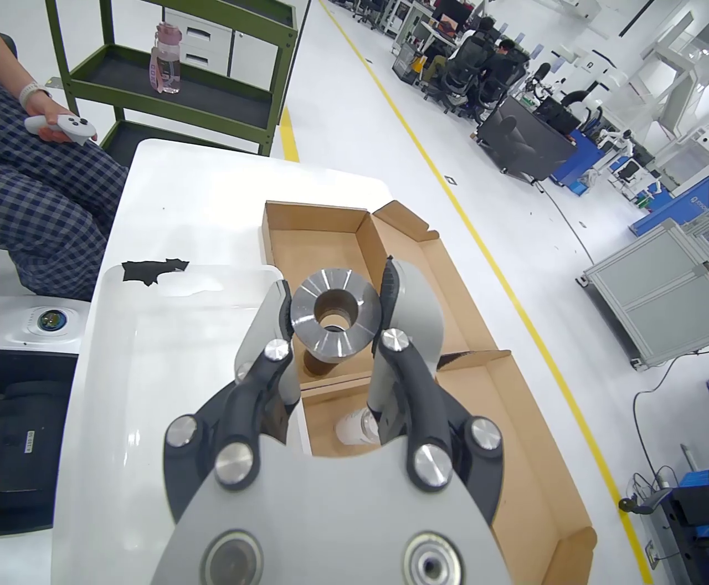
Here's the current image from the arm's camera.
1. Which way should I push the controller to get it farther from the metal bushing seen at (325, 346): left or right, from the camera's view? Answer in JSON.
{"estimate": "left"}
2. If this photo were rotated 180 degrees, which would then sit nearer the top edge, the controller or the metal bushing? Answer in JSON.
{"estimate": "the metal bushing"}
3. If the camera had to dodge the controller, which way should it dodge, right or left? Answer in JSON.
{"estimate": "right"}
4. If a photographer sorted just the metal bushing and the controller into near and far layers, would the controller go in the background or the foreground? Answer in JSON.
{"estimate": "the background"}
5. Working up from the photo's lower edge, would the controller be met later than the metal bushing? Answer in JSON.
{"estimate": "yes"}
